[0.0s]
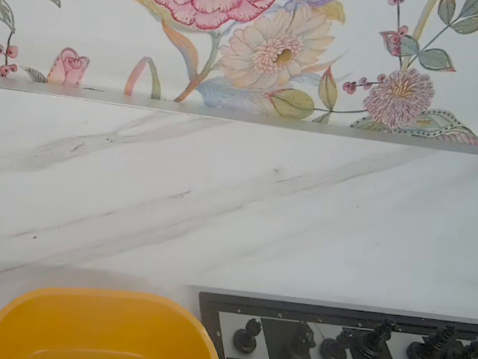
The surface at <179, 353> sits 37.1 cm from the camera.
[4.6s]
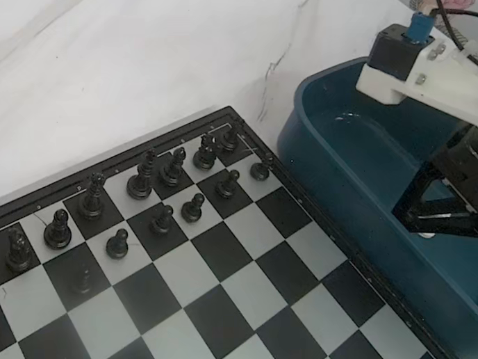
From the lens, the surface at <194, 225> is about 37.4 cm away.
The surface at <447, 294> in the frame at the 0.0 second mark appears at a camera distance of 55.9 cm.
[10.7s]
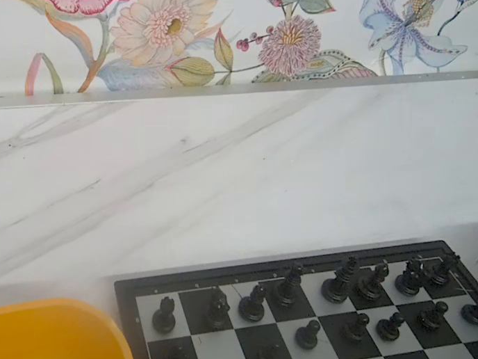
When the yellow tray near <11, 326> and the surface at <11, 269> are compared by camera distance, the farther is the surface at <11, 269>.
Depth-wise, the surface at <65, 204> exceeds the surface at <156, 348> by 8.4 cm.
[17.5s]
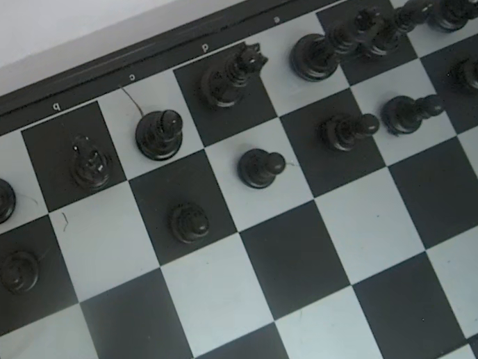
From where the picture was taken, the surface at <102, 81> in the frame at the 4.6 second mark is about 44.6 cm away.
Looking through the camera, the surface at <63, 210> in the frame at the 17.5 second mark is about 18.4 cm away.
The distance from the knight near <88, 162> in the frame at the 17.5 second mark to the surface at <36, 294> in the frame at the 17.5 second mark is 5.4 cm.
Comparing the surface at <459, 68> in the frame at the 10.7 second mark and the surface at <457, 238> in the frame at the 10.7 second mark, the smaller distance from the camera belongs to the surface at <457, 238> in the frame at the 10.7 second mark.
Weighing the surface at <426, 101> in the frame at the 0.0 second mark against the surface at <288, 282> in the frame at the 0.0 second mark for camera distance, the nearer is the surface at <288, 282> in the frame at the 0.0 second mark.
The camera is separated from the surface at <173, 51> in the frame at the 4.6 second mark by 51.1 cm.
